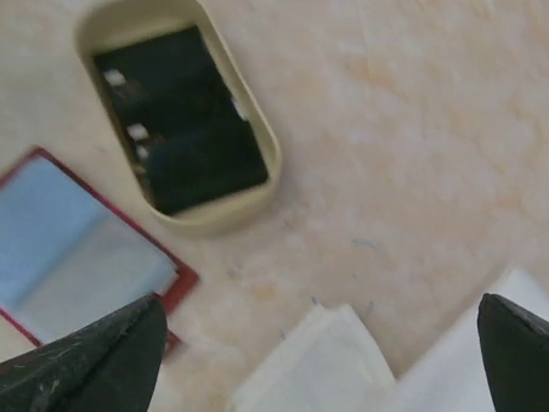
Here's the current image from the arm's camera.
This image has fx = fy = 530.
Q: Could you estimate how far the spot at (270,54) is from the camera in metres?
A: 0.448
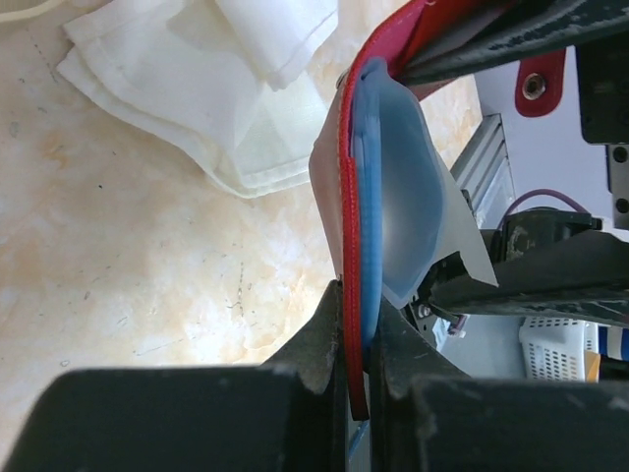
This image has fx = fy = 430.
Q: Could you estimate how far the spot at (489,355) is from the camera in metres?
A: 0.608
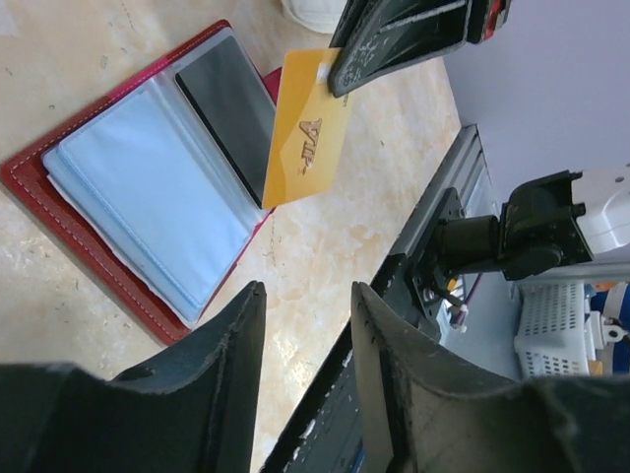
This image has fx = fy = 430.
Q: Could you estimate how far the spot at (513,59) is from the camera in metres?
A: 0.641
